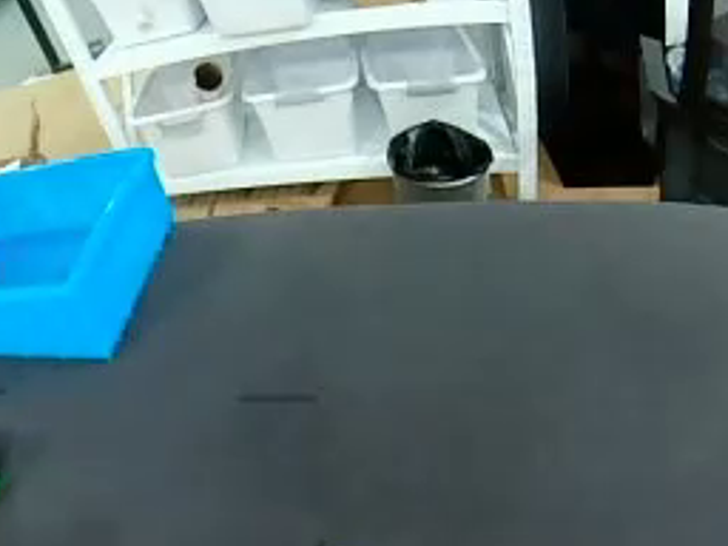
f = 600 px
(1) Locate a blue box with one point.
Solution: [55, 305]
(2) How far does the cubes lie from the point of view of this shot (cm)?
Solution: I'd need a view that shows the cubes, and this one doesn't.
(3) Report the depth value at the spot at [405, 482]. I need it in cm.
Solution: The spot at [405, 482] sits 29.4 cm from the camera.
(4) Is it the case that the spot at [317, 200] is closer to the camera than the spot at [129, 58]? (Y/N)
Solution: N
